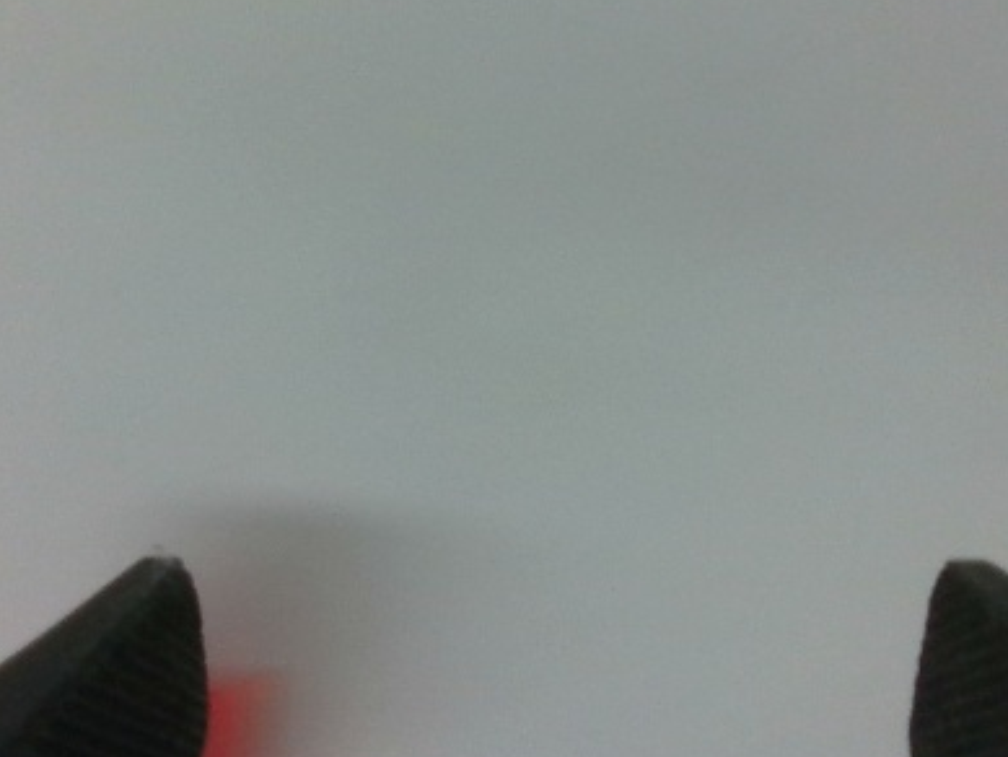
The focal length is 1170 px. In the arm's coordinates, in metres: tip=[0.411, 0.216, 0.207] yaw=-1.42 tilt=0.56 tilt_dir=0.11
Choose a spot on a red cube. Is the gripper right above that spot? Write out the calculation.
Red cube: pixel (234, 727)
Where the gripper would land: (497, 625)
Error right in the image ≈ -0.070 m
Error up in the image ≈ -0.027 m
Image right, in the arm's axes = (cos(yaw), sin(yaw)) = (cos(-1.42), sin(-1.42)) = (0.150, -0.989)
Image up, in the arm's axes = (-sin(yaw), cos(yaw)) = (0.989, 0.150)
Move = error right × image right + error up × image up = -0.070 × (0.150, -0.989) + (-0.027) × (0.989, 0.150) = (-0.037, 0.065) m
Goal = tip + move = (0.411, 0.216) + (-0.037, 0.065) = (0.374, 0.281) m
Distance to move = √((-0.037)² + 0.065²) = 0.075 m
Lined up (within 0.02 m)? 0.075 ≥ 0.02, so no
